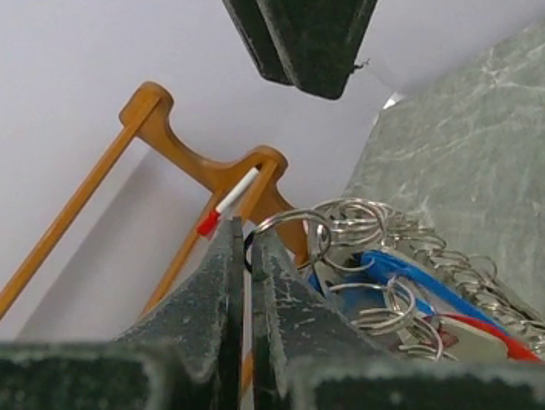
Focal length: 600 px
(1) How far do you reckon the surface at [237, 184] is from the surface at [438, 202]? (in millimeters) Format: JSON
Solution: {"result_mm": 213}
(2) depth of the surface at [237, 184]
(in millimeters) Format: JSON
Solution: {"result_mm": 657}
(3) Distance from camera: which is greater, the surface at [438, 202] or the surface at [210, 327]? Format: JSON
Solution: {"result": "surface at [438, 202]"}
(4) what is distance between the surface at [88, 222] and the surface at [210, 327]
(in millimeters) Format: JSON
Solution: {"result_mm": 622}
(5) Compute the depth of the surface at [462, 401] in camera coordinates. (in millimeters) Format: JSON
Solution: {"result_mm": 34}
(6) depth of the surface at [439, 87] relative to the surface at [544, 127], how much more
(in millimeters) Format: JSON
Solution: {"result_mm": 250}
(7) How far back from the lens is the surface at [88, 222]? (in millimeters) Format: JSON
Solution: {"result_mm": 677}
